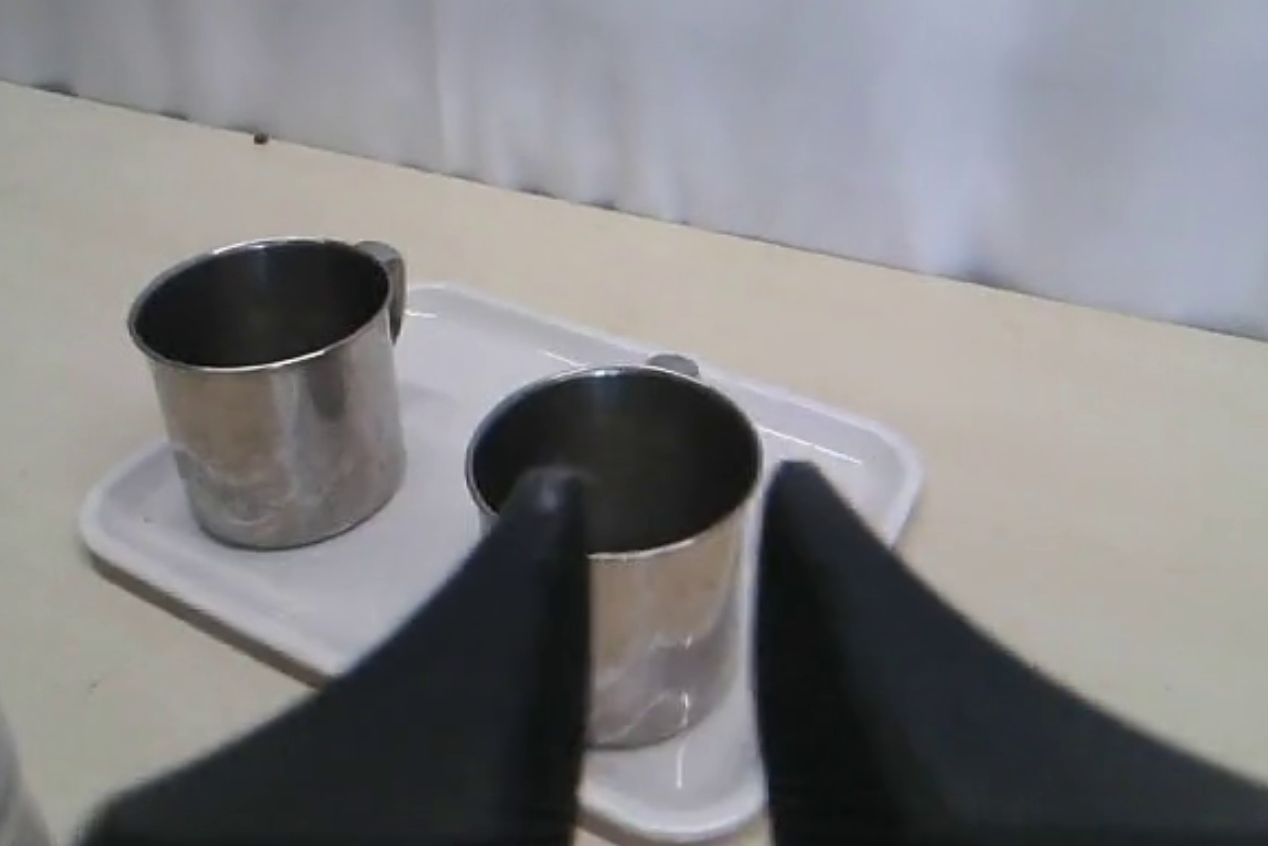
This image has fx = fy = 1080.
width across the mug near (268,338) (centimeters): 7.9
